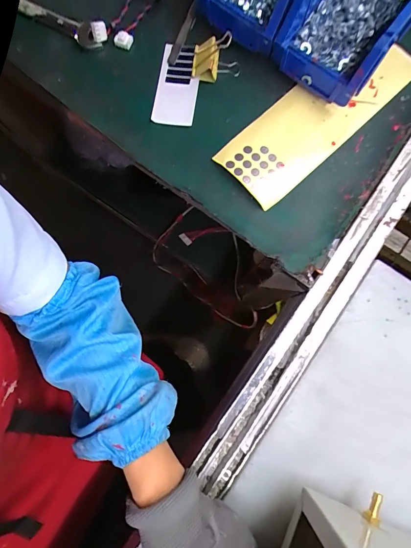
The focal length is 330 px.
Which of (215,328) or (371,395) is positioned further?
(215,328)

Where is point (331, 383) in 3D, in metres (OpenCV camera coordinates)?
(0.128, 0.111, 0.330)

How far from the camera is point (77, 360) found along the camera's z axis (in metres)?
0.307

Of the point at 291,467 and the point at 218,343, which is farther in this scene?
the point at 218,343

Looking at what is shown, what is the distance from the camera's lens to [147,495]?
0.915 ft

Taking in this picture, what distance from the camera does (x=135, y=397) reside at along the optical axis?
0.301m

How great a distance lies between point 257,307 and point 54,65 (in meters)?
0.497

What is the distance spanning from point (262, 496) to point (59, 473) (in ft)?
1.181

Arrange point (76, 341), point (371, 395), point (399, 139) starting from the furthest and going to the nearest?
point (399, 139), point (371, 395), point (76, 341)

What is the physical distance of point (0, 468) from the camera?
1.301 feet

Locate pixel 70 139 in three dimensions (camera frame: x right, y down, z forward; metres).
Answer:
(-0.316, -0.315, 0.766)

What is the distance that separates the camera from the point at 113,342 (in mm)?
314

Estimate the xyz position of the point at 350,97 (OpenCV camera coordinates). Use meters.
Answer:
(0.153, -0.187, 0.346)

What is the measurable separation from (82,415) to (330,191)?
339mm

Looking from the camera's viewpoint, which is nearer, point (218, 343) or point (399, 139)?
point (399, 139)

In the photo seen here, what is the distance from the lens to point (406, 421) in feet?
1.056

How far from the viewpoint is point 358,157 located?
356 mm

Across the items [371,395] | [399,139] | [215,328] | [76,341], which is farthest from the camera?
[215,328]

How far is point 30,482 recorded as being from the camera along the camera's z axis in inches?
18.17

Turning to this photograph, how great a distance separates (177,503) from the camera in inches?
10.98

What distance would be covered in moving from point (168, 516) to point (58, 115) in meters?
0.760

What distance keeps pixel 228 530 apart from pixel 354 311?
23.5 centimetres

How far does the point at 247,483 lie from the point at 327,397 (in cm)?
11.4
